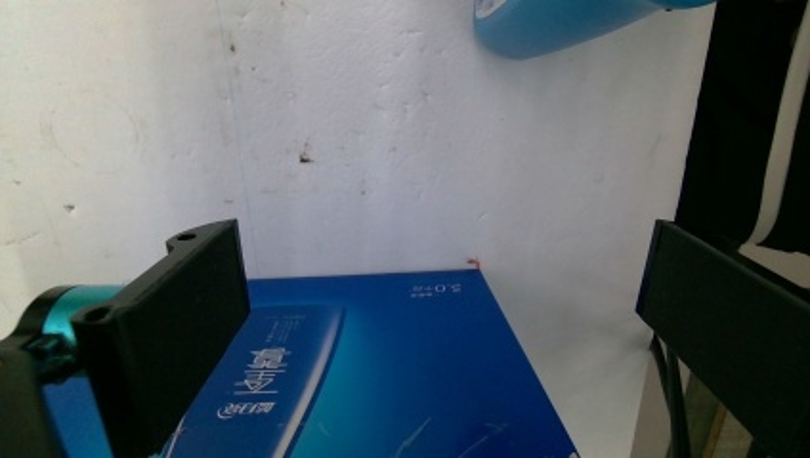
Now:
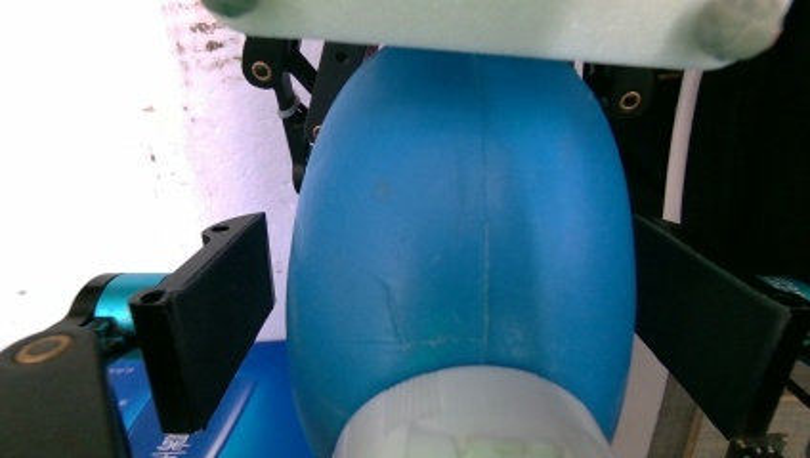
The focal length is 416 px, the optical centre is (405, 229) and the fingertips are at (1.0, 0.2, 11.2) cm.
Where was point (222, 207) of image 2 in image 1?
[305, 113]
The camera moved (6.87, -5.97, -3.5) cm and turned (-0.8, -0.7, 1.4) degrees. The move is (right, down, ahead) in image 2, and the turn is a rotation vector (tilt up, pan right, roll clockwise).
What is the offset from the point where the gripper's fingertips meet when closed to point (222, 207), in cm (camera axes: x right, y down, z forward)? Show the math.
Match in image 1: (305, 113)
Lens distortion: small
Without the rotation = (305, 113) rotated by (0.8, 0.7, -1.4) degrees = (307, 109)
Parallax in y = 109 − 207 = -98 px
Pixels from centre = 109 − 229 = -120 px
Depth = (focal length × move down − pixels from centre × move ahead) ÷ parallax = (416 × (-5.97) − (-120) × (-3.5)) ÷ (-98) = (-2483.52 − 420) ÷ (-98) = -2903.52 ÷ (-98) = 29.6 cm
Right of the camera = (x − centre x) × depth ÷ focal length = (222 − 405) × 29.6 ÷ 416 = -13.0 cm
Down from the camera = (y − centre y) × depth ÷ focal length = (207 − 229) × 29.6 ÷ 416 = -1.6 cm
Offset = (right, down, depth) − fingertips = (-13.0, -1.6, 29.6) − (1.0, 0.2, 11.2) = (-14.0, -1.8, 18.4) cm
Is that point where the fingertips would close? no
